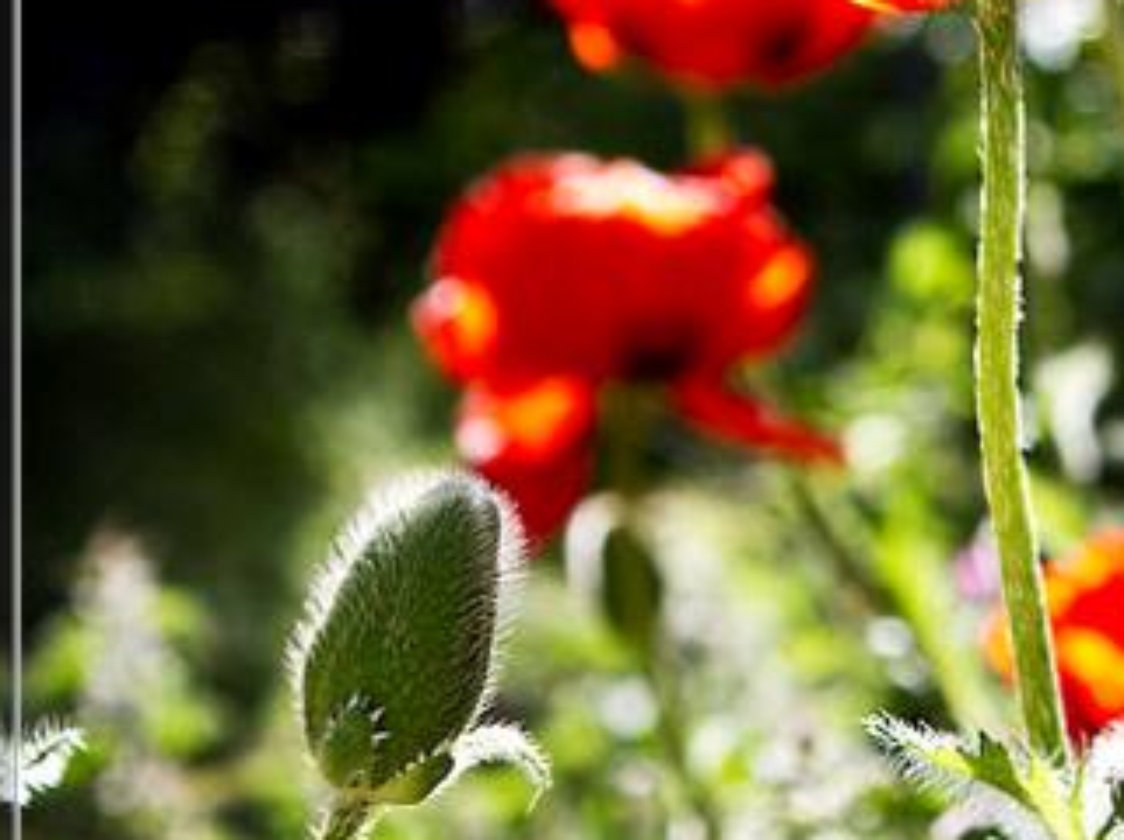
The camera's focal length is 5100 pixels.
What's the grasp width for the poppy seed pod at column 404, row 635? Round it.
=> Maybe 3 cm.
Quick question, how long is the poppy seed pod at column 404, row 635? Round it.
=> I'd say 5 cm.
How far is the poppy seed pod at column 404, row 635 from where the picture was taken? Round it.
=> About 68 cm from the camera.
Looking at this photo, what's the depth of the green stem at column 1017, row 491? Round it.
=> About 68 cm.
